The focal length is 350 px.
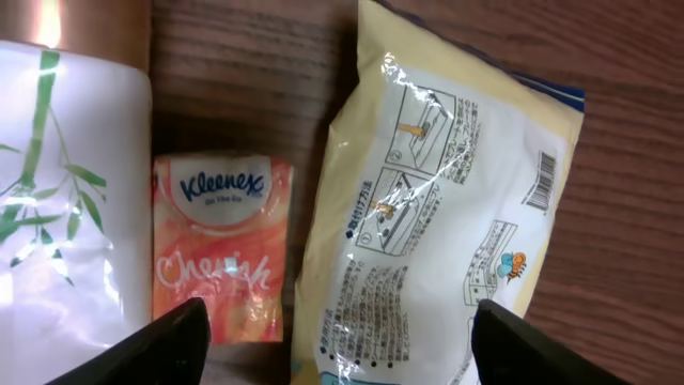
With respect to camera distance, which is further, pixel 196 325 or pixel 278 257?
pixel 278 257

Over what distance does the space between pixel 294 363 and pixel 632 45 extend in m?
0.232

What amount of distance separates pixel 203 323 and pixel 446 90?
108mm

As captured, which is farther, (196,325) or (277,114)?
(277,114)

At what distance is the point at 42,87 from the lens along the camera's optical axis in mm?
96

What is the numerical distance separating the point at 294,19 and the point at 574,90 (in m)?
0.145

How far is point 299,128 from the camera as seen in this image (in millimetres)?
155

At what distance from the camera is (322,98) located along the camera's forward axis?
15.5 centimetres

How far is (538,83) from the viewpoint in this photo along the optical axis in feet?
0.550

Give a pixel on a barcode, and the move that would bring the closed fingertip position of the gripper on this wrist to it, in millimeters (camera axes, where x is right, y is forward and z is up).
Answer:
[543,178], offset (90, 57, 41)

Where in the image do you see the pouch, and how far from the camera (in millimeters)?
[449, 213], 133 millimeters

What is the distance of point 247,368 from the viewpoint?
6.70 inches

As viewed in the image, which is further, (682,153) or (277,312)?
(682,153)

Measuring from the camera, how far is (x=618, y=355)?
0.217m

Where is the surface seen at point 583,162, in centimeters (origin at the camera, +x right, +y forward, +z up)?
(13.2, 18.6, 1.6)

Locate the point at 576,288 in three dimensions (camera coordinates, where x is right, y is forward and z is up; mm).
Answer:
(139, 201, -57)

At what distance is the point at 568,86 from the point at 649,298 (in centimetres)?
14.7

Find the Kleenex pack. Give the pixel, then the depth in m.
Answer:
[222, 246], 0.128 m

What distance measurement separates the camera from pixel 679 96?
0.191 m

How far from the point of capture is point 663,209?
20.3 centimetres
